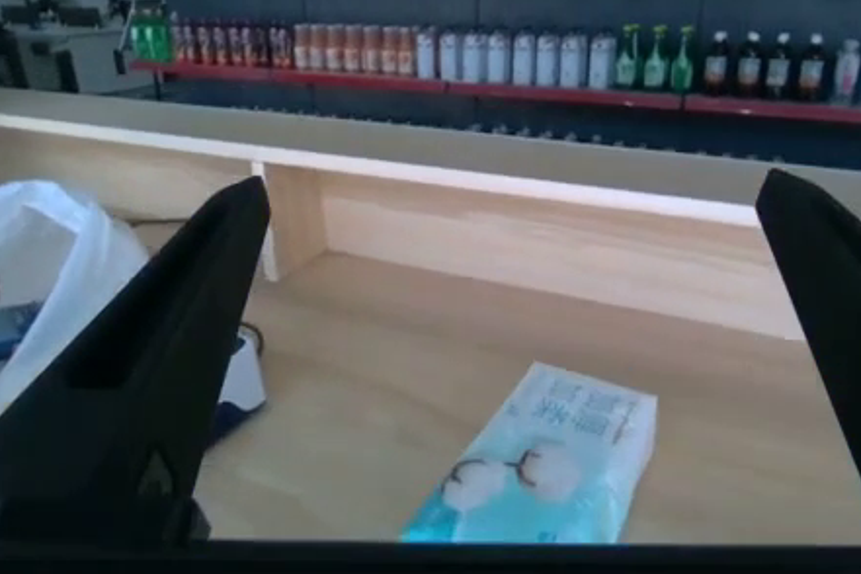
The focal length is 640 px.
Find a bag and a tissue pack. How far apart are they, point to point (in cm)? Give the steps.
Bag: pixel (18, 245), depth ≈ 63.6 cm
Tissue pack: pixel (539, 485), depth ≈ 38.6 cm
Offset across the image ≈ 51.8 cm
Depth offset = 63.6 - 38.6 = 25.0 cm
Total distance = √(offset across the image² + depth offset²) = √(51.8² + 25.0²) = 57.5 cm
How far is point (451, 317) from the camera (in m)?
0.663
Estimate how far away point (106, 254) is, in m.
0.575
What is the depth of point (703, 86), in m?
2.041
